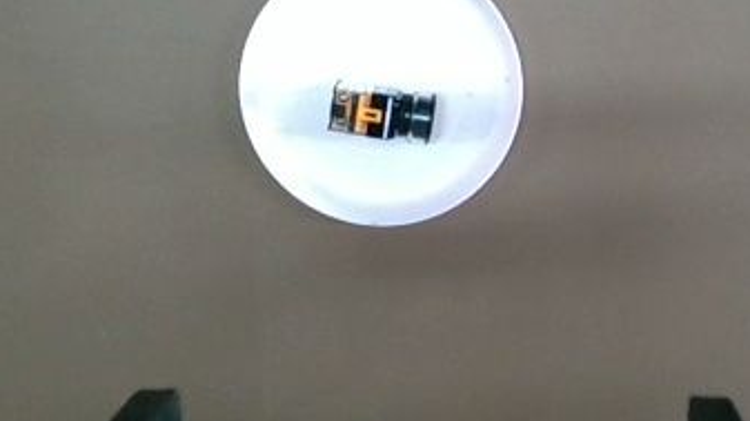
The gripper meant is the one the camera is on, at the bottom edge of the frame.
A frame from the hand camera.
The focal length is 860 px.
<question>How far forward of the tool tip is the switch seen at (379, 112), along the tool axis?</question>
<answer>Approx. 39.0 cm.</answer>
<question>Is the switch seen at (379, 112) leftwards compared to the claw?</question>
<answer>yes</answer>
